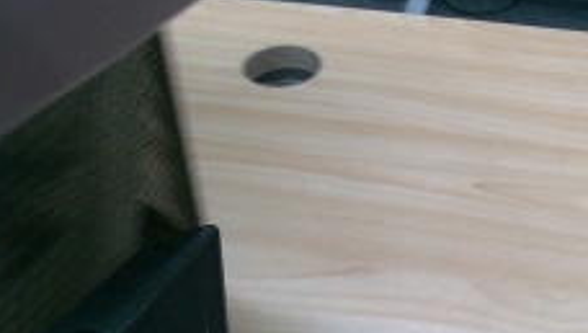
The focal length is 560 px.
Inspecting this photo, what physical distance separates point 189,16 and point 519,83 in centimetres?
23.8

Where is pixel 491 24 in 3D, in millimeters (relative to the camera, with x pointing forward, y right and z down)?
(389, 140, -101)

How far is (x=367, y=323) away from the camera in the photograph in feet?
0.719

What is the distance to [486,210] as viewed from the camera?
257 mm

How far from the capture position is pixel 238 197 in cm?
28.2

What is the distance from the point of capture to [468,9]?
1.715 m

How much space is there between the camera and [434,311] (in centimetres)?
21.9

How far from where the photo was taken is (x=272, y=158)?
0.302 meters

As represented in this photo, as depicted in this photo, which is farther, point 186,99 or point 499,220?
point 186,99

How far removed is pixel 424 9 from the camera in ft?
5.520

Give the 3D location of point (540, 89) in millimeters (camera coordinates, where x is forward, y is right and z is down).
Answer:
(327, 150, -48)

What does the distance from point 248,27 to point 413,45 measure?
4.58 inches

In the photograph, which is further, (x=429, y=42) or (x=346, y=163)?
(x=429, y=42)

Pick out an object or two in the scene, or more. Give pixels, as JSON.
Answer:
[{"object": "mesh", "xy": [3, 256]}, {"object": "bag", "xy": [3, 11]}]

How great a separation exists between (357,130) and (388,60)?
0.248ft

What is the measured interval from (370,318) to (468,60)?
0.206 meters

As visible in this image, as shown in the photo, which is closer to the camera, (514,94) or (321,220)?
(321,220)

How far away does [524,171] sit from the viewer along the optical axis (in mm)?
275
